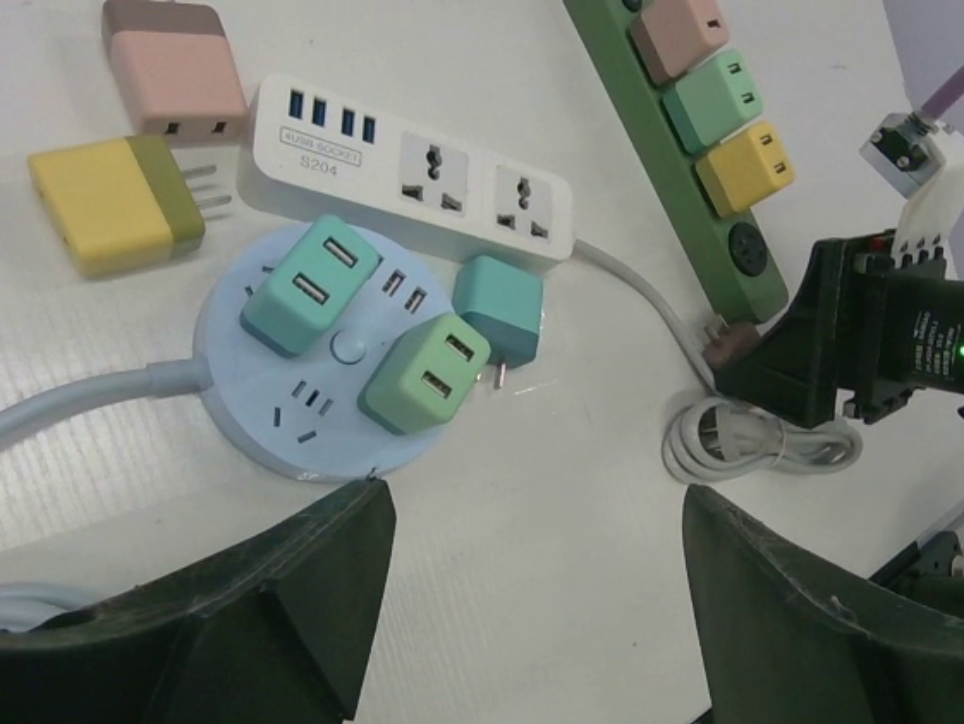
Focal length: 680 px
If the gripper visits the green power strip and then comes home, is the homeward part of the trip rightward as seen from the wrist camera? no
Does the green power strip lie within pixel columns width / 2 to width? yes
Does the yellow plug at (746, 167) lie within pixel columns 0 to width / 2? no
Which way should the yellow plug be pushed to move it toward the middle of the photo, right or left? left
